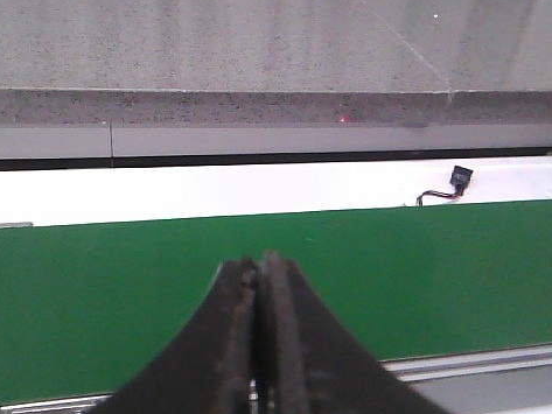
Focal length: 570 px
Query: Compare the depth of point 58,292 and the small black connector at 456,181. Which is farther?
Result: The small black connector at 456,181
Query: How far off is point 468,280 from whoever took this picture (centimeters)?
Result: 43.6 cm
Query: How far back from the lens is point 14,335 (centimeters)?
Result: 35.2 cm
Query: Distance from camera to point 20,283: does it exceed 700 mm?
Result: No
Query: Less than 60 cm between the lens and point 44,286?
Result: Yes
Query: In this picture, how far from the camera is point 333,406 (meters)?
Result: 0.065 m
